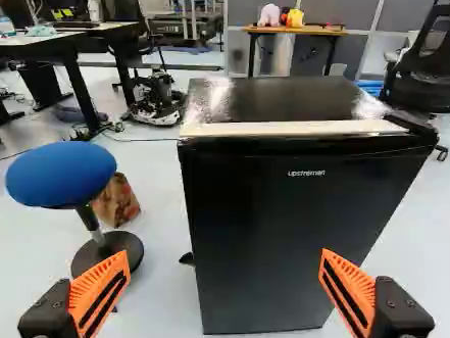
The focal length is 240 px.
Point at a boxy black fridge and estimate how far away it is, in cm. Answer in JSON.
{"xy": [284, 230], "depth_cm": 54.6}
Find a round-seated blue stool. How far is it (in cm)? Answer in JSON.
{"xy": [61, 175], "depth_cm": 70.6}
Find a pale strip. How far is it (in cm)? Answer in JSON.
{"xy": [294, 128], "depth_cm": 44.9}
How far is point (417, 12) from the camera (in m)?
2.462
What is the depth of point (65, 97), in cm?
298.3
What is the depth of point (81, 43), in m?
1.567
